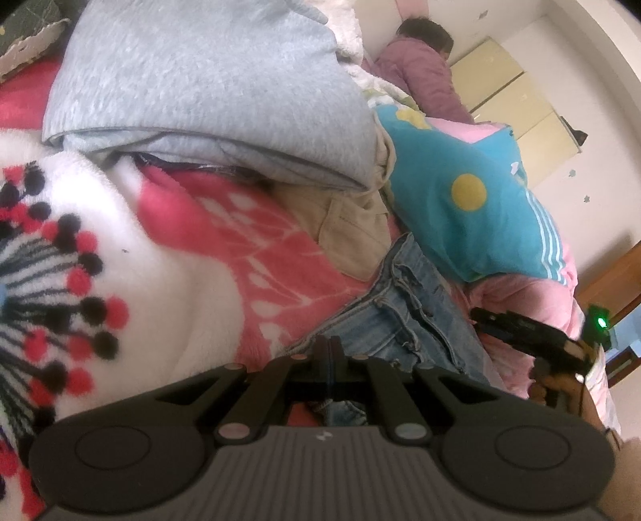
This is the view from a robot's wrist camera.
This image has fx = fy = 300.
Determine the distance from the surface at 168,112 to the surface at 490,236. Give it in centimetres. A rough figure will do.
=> 44
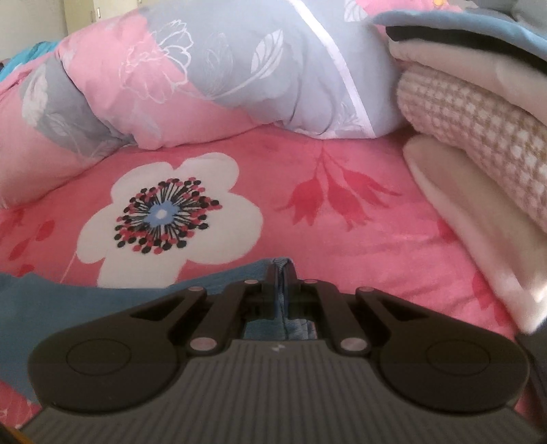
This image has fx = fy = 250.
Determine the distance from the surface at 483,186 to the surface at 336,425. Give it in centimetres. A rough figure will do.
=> 22
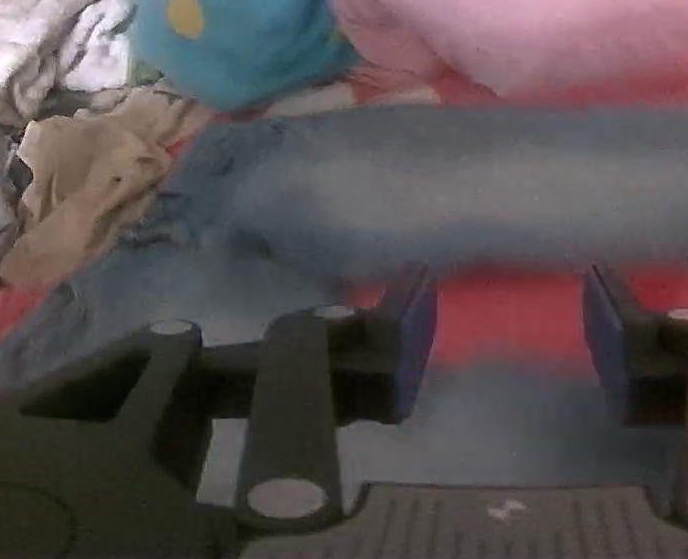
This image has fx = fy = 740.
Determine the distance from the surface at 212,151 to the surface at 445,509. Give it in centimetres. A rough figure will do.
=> 66
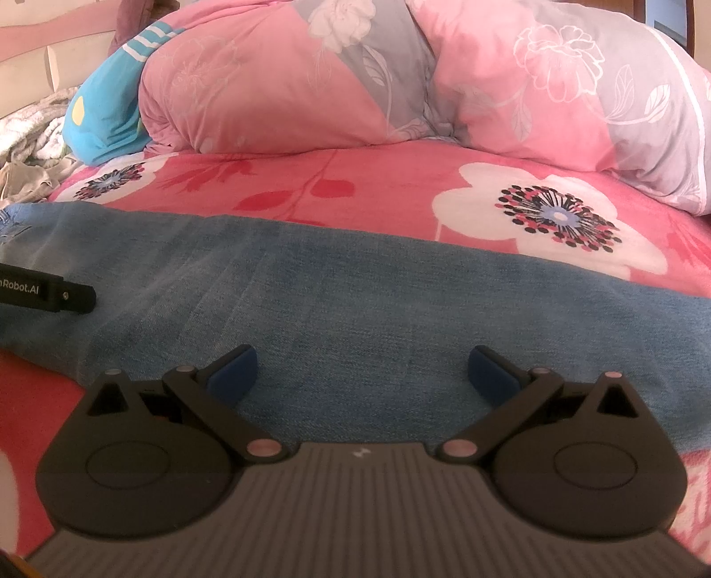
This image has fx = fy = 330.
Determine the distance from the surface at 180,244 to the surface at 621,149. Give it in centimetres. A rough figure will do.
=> 49
